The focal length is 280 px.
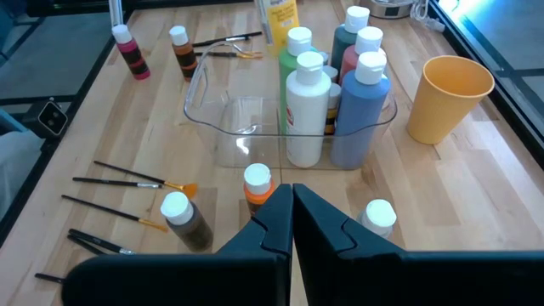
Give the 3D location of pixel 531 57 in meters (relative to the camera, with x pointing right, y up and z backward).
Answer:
(1.701, 0.613, -1.771)

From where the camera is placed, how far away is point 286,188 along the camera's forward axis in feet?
0.328

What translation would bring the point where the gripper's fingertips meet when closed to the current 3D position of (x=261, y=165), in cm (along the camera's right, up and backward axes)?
(-2.1, 0.4, -17.6)

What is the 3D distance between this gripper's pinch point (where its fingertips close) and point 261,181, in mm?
166

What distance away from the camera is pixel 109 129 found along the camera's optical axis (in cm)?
46.4

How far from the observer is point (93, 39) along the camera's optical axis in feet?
7.156

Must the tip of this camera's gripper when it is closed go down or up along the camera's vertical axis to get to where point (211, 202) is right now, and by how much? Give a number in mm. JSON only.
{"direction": "down", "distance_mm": 51}

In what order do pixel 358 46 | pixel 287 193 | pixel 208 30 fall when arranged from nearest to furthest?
pixel 287 193
pixel 358 46
pixel 208 30

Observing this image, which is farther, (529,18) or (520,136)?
(529,18)

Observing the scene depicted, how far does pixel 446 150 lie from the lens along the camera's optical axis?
0.402m

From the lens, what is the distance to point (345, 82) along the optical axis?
0.972ft

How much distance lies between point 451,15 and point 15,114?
7.516ft

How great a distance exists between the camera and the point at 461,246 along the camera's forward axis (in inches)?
12.61

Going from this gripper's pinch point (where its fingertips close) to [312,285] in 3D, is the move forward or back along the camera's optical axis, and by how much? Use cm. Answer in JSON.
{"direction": "back", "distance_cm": 3.0}

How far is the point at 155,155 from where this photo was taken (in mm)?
426

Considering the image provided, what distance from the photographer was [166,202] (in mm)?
264

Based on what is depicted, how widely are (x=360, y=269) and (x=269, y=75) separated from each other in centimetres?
50.7

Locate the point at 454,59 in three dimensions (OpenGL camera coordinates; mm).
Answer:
(245, 124, -363)

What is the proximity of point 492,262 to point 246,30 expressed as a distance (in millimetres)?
664

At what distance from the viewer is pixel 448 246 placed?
1.054 feet

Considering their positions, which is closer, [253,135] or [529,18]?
[253,135]

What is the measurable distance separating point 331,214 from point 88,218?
1.310ft

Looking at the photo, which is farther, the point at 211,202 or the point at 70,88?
the point at 70,88

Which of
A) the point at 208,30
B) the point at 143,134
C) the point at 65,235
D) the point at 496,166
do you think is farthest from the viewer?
the point at 208,30

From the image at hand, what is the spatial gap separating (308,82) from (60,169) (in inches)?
15.73

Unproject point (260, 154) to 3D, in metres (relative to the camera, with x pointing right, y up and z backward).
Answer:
(-0.015, -0.004, -0.383)

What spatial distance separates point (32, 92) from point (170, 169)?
2.077 m
